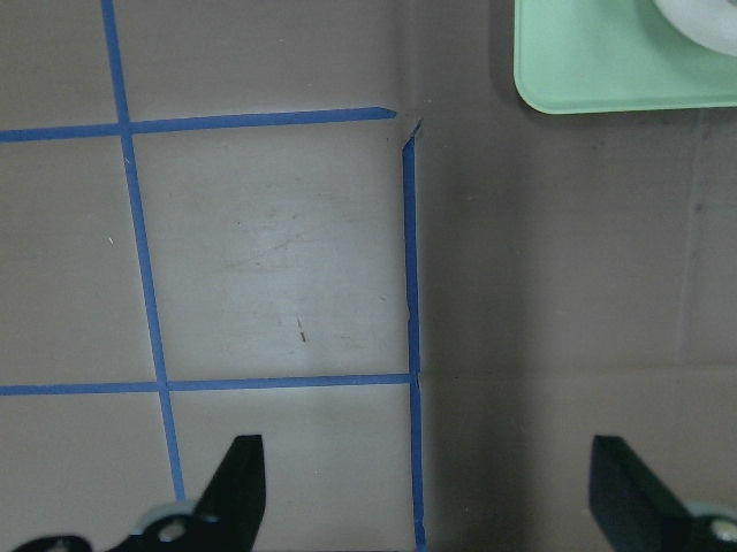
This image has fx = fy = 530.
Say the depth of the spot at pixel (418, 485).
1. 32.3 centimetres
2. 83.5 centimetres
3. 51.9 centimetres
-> 3
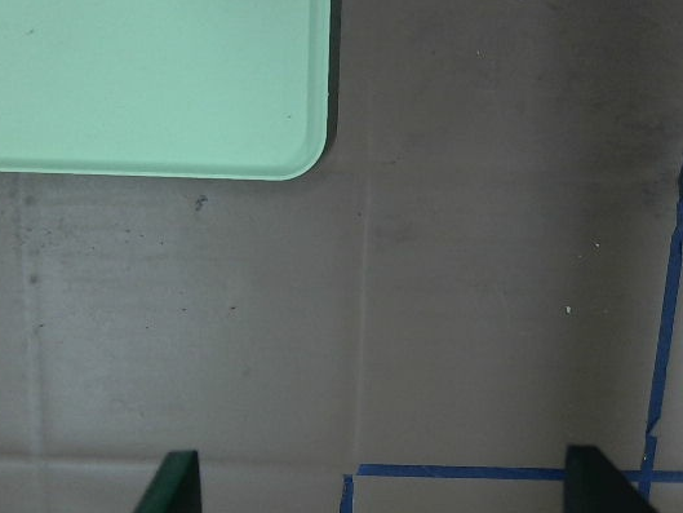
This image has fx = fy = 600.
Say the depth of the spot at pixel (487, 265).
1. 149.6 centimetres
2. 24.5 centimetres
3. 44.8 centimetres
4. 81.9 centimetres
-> 3
